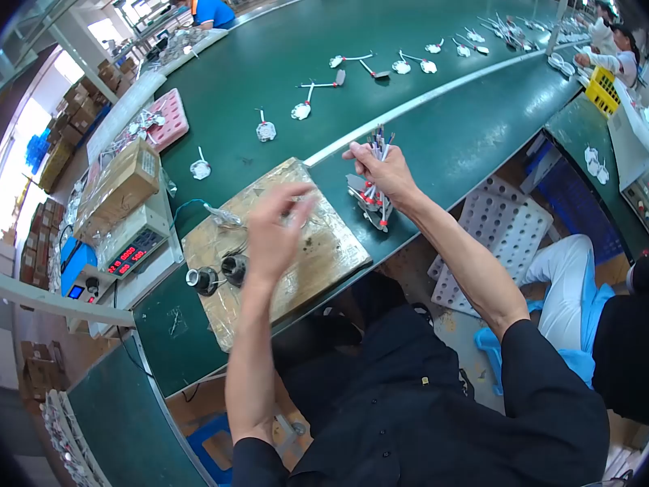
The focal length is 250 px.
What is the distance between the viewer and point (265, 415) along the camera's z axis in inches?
12.28

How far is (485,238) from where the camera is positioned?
2.816 ft

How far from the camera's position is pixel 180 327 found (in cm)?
47.4

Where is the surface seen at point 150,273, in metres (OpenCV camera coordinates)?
(-0.431, 0.073, 0.504)

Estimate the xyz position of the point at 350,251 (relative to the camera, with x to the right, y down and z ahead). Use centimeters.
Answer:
(4.5, 1.5, 43.5)

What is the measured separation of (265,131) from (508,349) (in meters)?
0.68

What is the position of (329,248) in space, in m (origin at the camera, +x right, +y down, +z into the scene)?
(0.009, 0.008, 0.445)

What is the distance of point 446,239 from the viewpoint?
344mm

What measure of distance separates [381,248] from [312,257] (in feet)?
0.42

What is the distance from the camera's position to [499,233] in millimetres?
826

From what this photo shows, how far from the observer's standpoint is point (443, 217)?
1.112 ft

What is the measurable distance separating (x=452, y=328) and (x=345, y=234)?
0.91 m

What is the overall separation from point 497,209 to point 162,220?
109.3 centimetres

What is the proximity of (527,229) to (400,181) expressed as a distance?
79.5cm

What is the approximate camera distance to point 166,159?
2.171 ft

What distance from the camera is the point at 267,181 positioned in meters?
0.51

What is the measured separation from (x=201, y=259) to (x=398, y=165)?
43.0 centimetres

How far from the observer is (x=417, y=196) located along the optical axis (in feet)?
1.15
